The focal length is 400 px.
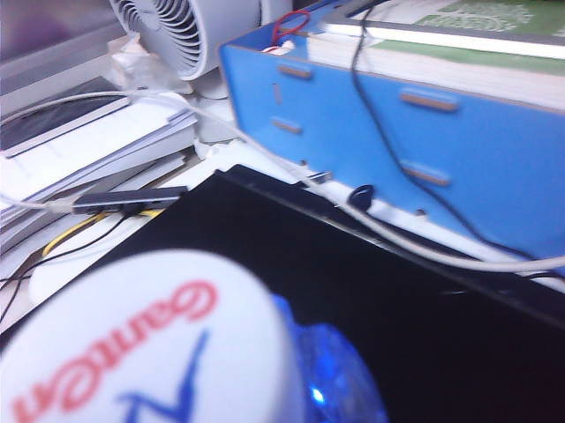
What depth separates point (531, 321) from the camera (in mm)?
225

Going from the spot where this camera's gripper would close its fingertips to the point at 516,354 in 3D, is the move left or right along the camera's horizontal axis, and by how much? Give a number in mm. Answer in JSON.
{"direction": "right", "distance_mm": 130}

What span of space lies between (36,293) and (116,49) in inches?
15.90

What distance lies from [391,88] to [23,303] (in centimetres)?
39.6

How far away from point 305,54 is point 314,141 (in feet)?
0.27

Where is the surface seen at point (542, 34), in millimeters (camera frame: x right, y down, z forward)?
(174, -120, 275)

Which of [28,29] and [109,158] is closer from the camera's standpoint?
[109,158]

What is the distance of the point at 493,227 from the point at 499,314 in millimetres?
77

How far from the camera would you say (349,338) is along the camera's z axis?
235mm

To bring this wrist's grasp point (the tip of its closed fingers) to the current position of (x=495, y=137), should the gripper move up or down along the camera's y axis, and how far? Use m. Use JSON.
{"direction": "up", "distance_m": 0.083}

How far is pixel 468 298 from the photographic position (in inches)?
9.53

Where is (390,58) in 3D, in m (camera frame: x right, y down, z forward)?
(0.077, -0.114, 0.302)

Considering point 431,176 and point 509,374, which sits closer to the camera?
point 509,374

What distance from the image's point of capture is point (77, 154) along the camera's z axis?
0.48 metres

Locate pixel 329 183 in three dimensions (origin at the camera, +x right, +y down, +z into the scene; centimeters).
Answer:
(4.1, -2.6, 39.3)

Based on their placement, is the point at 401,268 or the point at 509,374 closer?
the point at 509,374

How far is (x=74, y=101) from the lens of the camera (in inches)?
22.35

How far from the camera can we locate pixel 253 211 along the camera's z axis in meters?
0.33

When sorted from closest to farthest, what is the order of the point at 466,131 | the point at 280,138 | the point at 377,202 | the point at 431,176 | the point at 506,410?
the point at 506,410
the point at 466,131
the point at 431,176
the point at 377,202
the point at 280,138

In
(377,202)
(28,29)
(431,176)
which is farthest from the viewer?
(28,29)

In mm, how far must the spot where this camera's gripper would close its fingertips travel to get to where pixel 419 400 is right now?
144

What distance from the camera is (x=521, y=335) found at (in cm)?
21.9

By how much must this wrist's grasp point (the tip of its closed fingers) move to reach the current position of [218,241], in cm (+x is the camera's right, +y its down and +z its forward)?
(-4.5, -1.2, 21.9)

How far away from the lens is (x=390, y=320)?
0.24 meters

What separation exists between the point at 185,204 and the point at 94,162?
0.18 m

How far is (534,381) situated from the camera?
0.658 feet

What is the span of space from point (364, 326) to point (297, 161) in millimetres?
223
